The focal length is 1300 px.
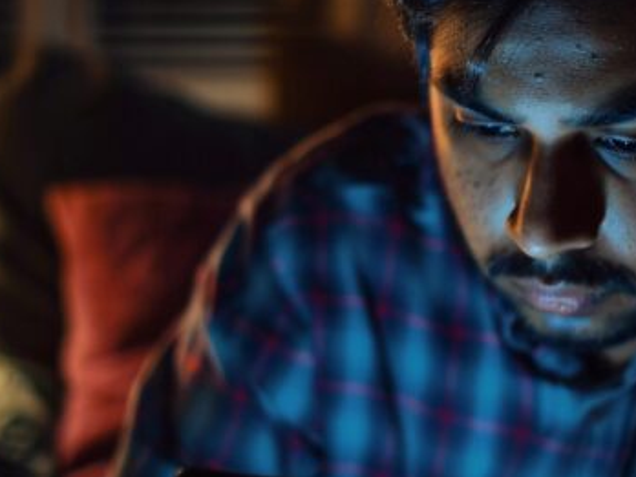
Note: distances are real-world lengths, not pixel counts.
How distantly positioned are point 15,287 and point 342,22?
1.45m

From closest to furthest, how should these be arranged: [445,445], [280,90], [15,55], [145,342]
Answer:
[445,445], [145,342], [15,55], [280,90]

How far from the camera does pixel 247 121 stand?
5.20 feet

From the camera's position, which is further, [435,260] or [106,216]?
[106,216]

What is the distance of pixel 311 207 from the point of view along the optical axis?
1.04 metres

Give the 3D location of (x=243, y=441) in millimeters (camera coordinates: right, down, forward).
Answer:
(-56, 154, 988)

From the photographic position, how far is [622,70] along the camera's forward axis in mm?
742

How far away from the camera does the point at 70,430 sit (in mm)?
1395

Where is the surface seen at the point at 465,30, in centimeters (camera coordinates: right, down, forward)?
(9, -12, 77)

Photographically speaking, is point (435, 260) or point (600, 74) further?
point (435, 260)

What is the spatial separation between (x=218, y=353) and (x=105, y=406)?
408 millimetres

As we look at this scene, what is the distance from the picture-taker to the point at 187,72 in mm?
2956

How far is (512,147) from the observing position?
80cm

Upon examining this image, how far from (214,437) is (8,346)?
2.08 feet

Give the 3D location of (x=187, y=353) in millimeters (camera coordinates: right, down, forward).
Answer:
(-103, 91, 1026)

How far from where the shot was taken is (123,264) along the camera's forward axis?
1.41 m

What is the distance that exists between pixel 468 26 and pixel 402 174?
293mm

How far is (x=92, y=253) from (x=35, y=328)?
168 mm

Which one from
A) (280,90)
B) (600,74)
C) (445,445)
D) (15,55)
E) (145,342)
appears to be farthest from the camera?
(280,90)

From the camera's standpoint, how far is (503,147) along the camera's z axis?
804 millimetres

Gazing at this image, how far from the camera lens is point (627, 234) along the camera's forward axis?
0.81 metres

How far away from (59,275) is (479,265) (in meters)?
0.80
